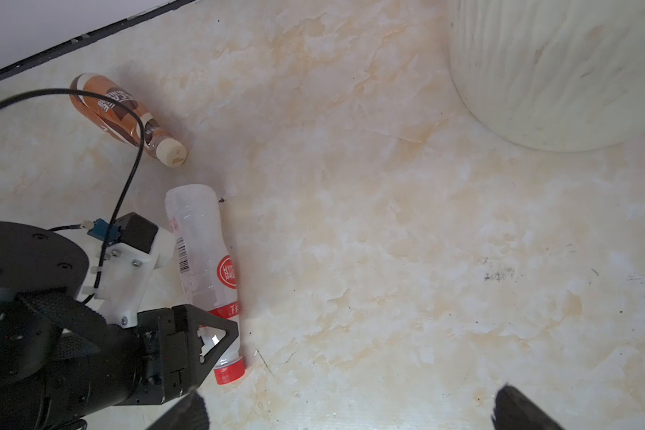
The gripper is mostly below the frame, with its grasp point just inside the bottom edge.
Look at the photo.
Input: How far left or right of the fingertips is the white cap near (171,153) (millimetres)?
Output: 221 millimetres left, more or less.
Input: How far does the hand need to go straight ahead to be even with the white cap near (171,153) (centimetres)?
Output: 32.2 centimetres from the fingertips.
